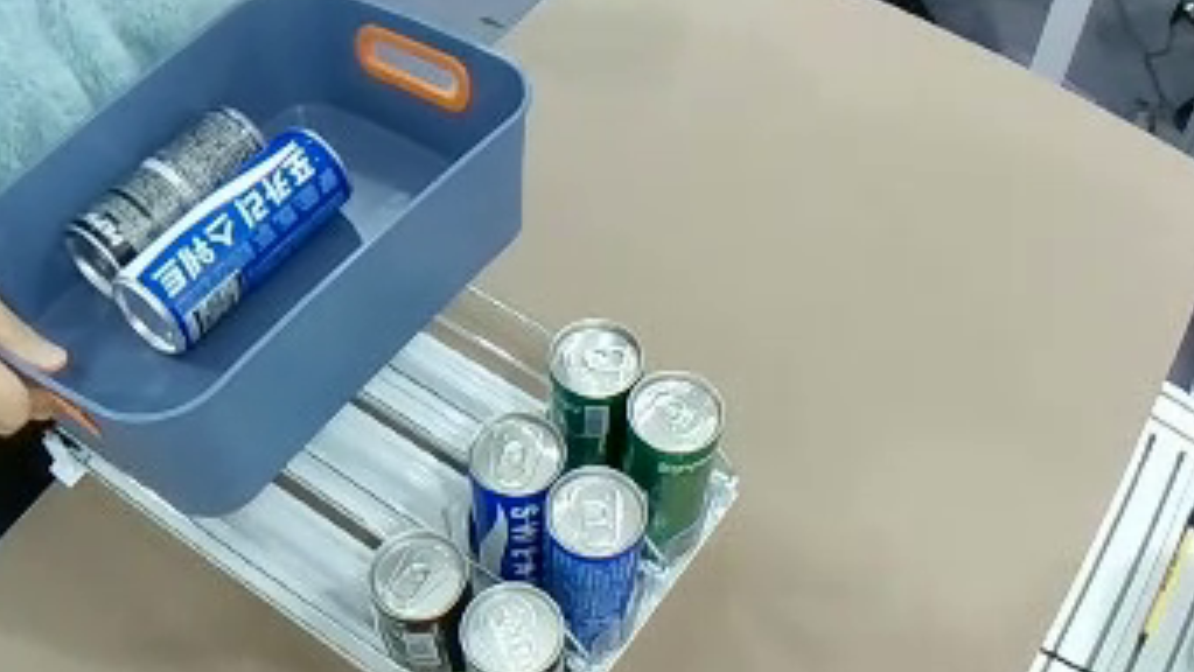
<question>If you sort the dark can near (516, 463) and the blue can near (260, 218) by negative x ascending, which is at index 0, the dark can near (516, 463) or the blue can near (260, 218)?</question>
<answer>The dark can</answer>
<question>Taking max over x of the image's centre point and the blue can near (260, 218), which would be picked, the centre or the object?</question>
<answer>The centre</answer>
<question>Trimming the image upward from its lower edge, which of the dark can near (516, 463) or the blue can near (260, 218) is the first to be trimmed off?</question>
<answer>The dark can</answer>
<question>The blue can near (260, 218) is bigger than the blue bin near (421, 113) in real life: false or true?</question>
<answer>False</answer>
